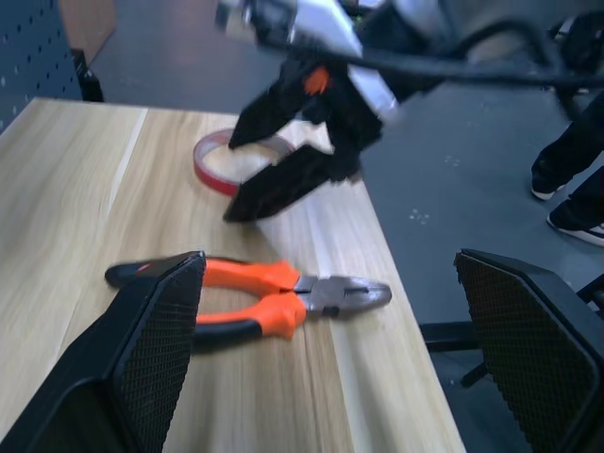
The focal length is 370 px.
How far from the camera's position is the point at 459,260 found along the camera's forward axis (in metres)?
0.10

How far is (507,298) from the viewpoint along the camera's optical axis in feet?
0.26

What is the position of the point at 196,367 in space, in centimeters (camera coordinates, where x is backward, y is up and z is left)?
(-18.0, -6.8, 5.2)

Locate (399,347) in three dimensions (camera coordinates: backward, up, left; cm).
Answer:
(-20.6, -6.7, -5.4)

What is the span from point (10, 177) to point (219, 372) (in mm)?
211

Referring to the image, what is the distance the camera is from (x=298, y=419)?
17.0 cm

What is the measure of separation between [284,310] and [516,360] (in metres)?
0.13

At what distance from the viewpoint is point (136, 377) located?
62 mm

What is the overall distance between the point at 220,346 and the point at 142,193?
139mm

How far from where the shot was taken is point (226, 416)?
0.17 m

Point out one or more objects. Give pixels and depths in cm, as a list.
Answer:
- tape (237, 162): 31.4 cm

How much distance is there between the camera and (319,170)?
20.3 cm

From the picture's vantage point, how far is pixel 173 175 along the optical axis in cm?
28.8

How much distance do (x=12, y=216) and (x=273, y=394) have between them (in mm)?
200

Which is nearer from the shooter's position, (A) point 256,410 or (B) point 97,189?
(A) point 256,410

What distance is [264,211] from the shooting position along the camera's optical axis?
22.8cm

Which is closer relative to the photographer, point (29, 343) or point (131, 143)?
point (29, 343)

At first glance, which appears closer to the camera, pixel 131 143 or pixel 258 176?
pixel 258 176
